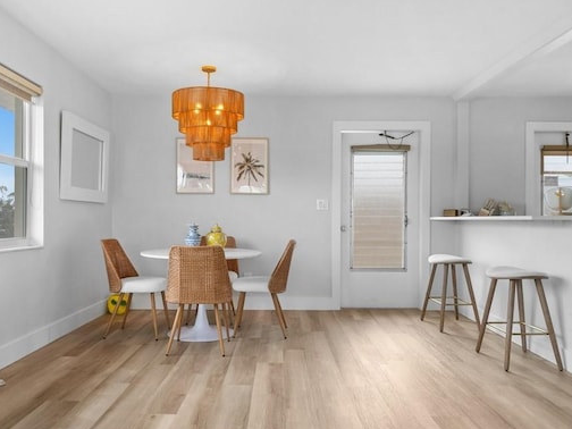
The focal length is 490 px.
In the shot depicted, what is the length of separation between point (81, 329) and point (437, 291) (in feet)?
12.0

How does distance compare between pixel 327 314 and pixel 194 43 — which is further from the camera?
pixel 327 314

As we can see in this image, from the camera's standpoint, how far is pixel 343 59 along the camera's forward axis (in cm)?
418

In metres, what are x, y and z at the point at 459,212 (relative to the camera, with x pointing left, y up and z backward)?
(-1.80, 0.02, -5.18)

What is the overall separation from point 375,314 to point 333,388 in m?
2.39

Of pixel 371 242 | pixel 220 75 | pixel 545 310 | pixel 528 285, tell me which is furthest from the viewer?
pixel 371 242

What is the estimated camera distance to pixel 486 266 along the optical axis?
183 inches

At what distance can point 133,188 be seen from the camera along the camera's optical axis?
538 centimetres

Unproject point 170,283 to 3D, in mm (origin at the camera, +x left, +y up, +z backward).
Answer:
(847, -504, -3577)

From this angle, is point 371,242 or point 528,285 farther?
point 371,242

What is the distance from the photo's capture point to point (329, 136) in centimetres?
545

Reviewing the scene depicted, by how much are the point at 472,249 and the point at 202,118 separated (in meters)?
3.00

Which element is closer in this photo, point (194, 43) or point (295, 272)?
point (194, 43)

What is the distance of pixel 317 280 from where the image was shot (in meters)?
5.43

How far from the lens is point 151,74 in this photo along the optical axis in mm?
4592

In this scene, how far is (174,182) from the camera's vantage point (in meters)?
5.39

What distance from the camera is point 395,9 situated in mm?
3212

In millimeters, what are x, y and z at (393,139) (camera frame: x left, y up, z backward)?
(-1199, 845, -5551)

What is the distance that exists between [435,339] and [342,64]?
8.10 feet

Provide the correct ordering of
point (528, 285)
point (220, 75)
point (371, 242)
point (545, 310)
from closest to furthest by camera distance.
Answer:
point (545, 310) → point (528, 285) → point (220, 75) → point (371, 242)

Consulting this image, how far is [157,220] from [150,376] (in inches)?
103

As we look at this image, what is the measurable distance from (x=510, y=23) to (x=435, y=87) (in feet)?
5.39

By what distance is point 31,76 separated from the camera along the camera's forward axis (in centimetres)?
358
